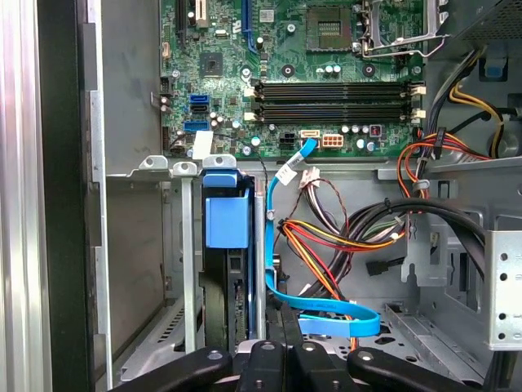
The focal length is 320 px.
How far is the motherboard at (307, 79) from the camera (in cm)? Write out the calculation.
Real size: about 24.1 cm
Edge pixels: (161, 79), (422, 79)
Size in the image = 422 - 161 = 261 px
Distance = focal length * real size / size in the image = 320 * 24.1 / 261 = 29.5 cm
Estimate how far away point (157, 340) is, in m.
0.220
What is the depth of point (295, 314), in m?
0.153
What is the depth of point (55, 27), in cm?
14.8
